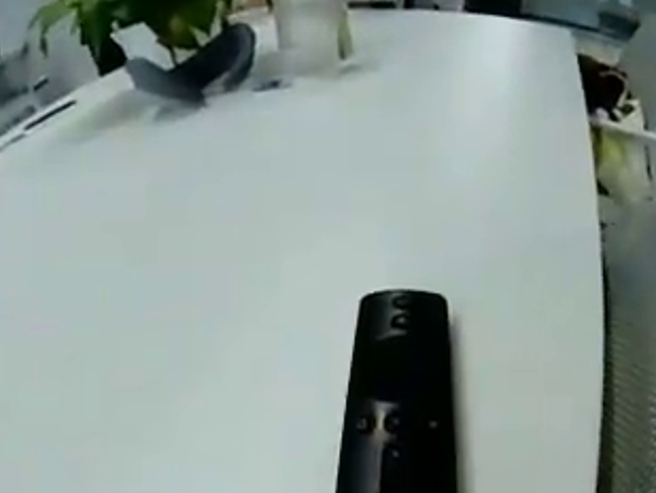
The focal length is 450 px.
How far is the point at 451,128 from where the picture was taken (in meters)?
0.385

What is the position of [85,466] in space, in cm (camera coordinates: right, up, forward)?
(-10.7, -8.3, 15.4)

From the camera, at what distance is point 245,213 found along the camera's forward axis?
11.59 inches

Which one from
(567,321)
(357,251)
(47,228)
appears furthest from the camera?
(47,228)

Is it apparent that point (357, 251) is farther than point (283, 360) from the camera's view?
Yes

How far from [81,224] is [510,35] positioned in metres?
0.926

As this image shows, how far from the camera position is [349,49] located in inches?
23.69

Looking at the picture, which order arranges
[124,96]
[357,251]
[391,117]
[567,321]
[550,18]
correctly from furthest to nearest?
[550,18]
[124,96]
[391,117]
[357,251]
[567,321]

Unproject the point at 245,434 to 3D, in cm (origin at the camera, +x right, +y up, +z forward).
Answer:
(-3.3, -7.0, 15.9)

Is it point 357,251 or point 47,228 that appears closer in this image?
point 357,251

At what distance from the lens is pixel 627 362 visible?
166 mm

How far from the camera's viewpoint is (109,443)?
16.3cm

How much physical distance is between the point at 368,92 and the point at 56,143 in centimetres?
44.6

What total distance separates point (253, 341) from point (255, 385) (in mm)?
26

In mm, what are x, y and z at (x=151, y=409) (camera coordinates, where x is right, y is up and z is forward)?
(-78, -65, 175)

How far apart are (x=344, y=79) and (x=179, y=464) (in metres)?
0.499

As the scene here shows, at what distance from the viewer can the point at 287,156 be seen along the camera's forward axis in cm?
36.1

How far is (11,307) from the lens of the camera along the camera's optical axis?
0.850 feet

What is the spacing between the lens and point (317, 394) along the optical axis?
0.558 feet

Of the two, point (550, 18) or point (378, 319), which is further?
point (550, 18)

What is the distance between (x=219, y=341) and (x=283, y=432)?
0.200 ft

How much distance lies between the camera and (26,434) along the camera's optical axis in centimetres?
17.1

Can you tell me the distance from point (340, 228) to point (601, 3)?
6.462 metres
